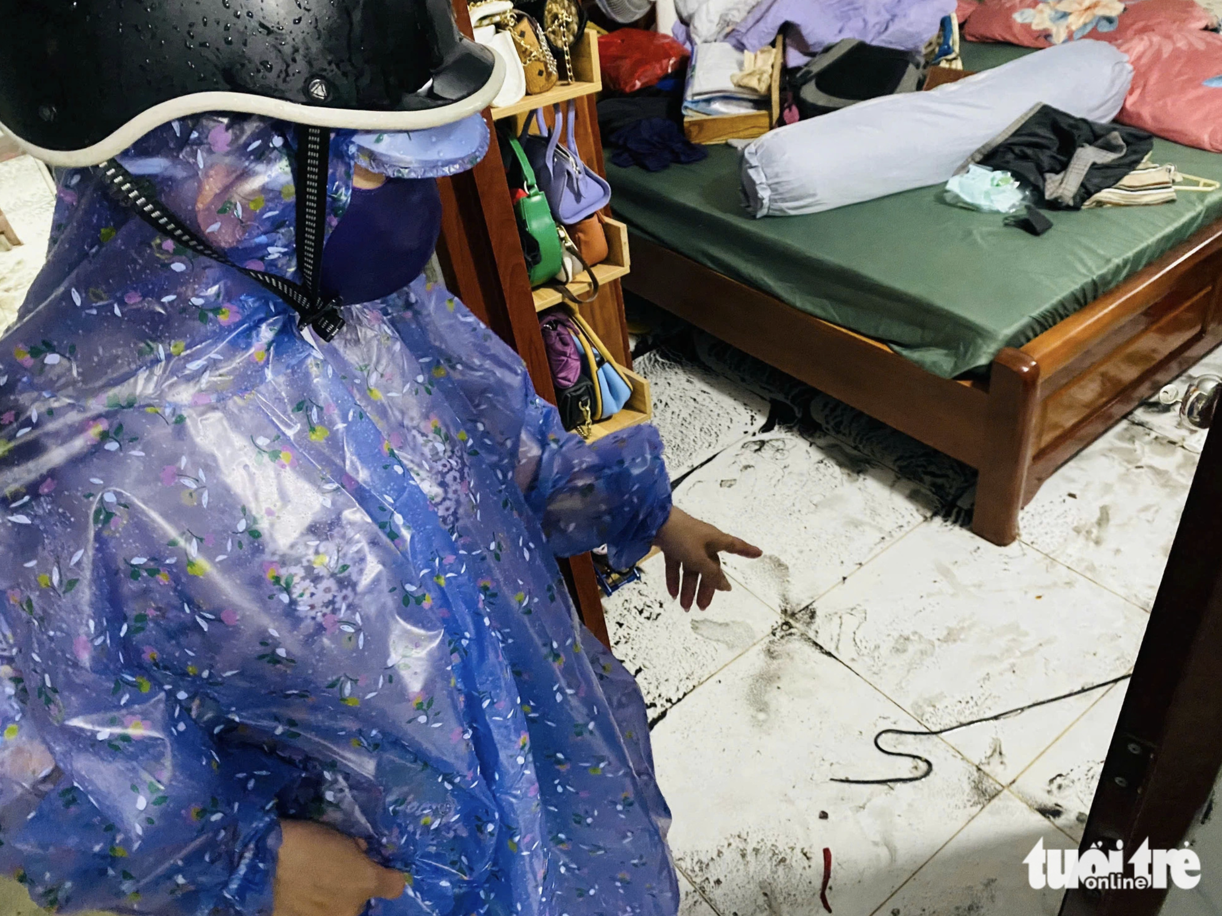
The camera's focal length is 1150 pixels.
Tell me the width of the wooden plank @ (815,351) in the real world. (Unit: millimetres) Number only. 155
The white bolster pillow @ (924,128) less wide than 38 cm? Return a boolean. True
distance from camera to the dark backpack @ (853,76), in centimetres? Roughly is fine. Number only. 326
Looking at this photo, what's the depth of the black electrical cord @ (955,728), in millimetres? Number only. 2305
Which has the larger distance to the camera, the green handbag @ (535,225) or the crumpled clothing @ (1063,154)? crumpled clothing
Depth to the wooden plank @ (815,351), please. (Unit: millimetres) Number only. 2871
